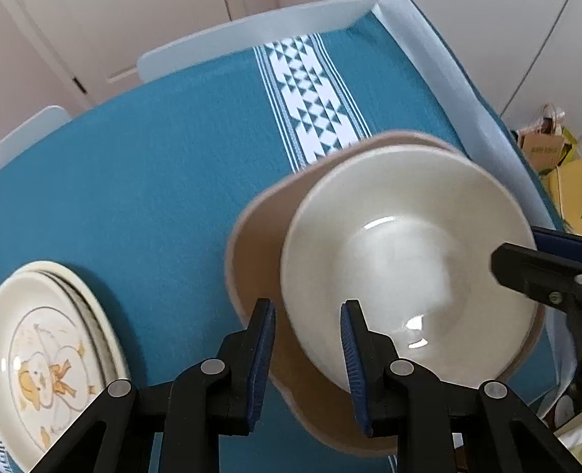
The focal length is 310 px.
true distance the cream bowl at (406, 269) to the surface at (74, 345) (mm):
235
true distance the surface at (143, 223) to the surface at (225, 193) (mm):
72
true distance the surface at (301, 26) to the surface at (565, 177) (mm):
876
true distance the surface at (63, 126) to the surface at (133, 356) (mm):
276
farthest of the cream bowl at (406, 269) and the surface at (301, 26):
surface at (301, 26)
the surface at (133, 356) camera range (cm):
19
